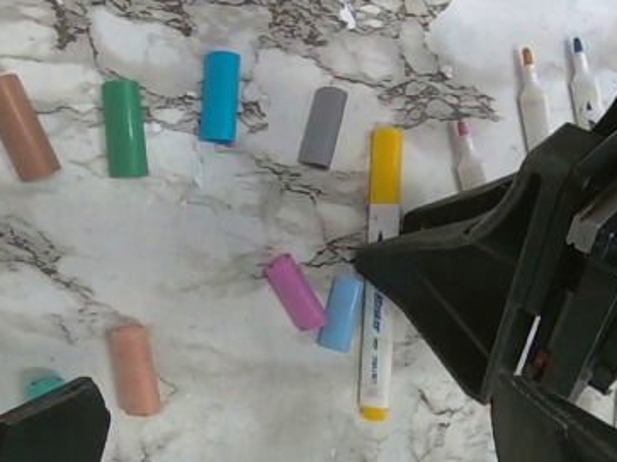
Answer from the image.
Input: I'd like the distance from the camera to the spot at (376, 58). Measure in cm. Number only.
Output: 28.1
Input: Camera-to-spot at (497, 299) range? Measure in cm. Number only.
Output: 21.8
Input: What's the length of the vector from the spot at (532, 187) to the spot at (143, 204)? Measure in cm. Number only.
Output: 12.9
